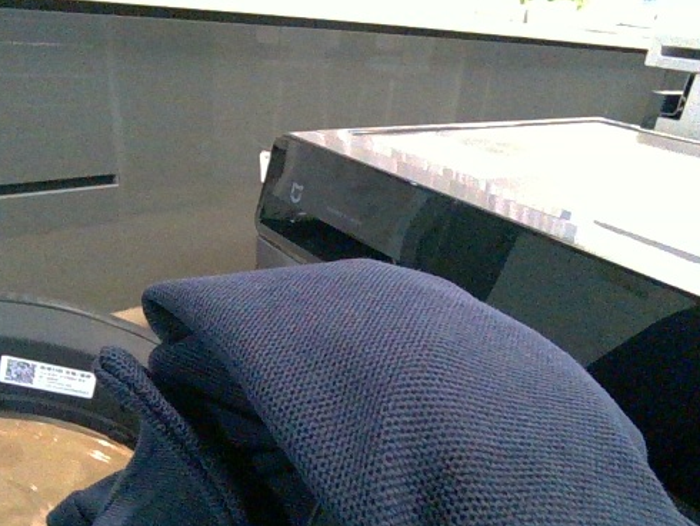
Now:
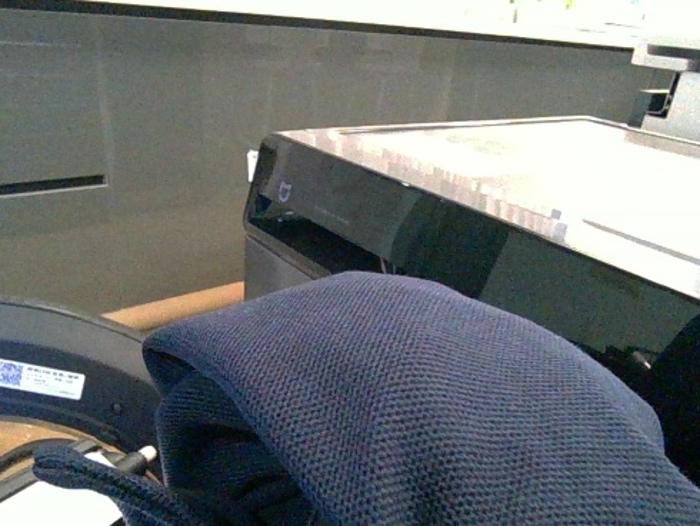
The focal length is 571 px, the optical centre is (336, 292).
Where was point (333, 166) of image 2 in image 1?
[343, 166]
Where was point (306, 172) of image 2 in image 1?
[317, 172]
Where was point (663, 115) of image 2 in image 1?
[677, 116]
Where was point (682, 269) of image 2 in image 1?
[694, 271]
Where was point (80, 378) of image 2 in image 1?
[91, 376]
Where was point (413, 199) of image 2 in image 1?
[422, 199]
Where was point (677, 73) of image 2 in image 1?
[692, 74]
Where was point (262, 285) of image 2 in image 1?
hidden
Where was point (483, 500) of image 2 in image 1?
on the gripper
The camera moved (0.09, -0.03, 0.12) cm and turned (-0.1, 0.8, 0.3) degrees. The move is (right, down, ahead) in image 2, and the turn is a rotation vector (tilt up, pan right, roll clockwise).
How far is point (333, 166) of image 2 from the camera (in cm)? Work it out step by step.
In image 1: (343, 166)
Lens distortion: small
With the camera's turn undone = (343, 166) rotated by (0.1, -0.8, -0.3) degrees = (334, 165)
Shift in x = 334 - 333 = 1 px, too small to triangulate
Depth ≈ 41.3 cm
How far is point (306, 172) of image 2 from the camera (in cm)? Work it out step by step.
In image 1: (317, 172)
Lens distortion: small
With the camera's turn undone = (317, 172) rotated by (0.1, -0.8, -0.3) degrees = (308, 171)
Shift in x = 308 - 306 = 2 px, too small to triangulate
Depth ≈ 43.7 cm
